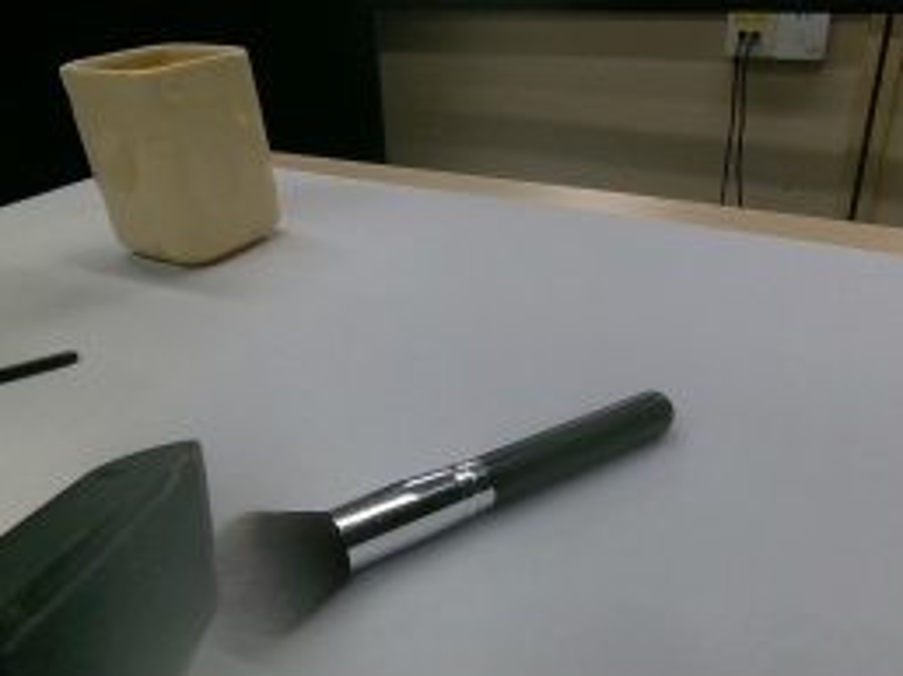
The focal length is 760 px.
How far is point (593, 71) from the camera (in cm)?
149.9
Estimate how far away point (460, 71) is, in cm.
163.0
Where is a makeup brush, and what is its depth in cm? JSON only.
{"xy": [292, 555], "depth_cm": 21.1}
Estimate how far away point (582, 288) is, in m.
0.390
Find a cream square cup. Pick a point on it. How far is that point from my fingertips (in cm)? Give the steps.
Where the fingertips would meet: at (569, 459), depth ~ 11.2 cm
Cream square cup: at (162, 96), depth ~ 39.2 cm
Ahead = object depth - fingertip depth = 39.2 - 11.2 = 28.0 cm
Right of the fingertips ~ -18.9 cm
Down from the fingertips ~ -17.2 cm
Total distance = sqrt(ahead**2 + right**2 + down**2) = sqrt(28.0**2 + (-18.9)**2 + (-17.2)**2) = 37.9 cm
